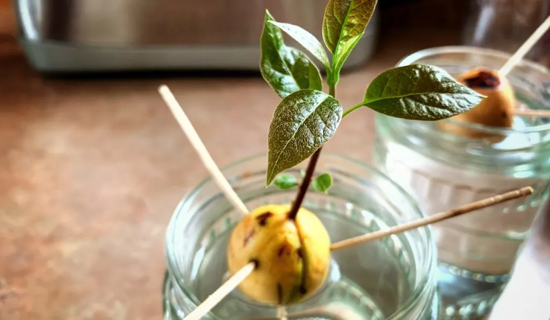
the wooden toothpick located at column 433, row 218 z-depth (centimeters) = 28.0
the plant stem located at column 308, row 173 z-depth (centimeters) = 27.5
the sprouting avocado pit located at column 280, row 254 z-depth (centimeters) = 28.4
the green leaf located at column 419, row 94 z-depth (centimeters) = 25.4
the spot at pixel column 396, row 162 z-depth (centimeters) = 37.5
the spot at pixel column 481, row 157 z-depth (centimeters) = 34.7
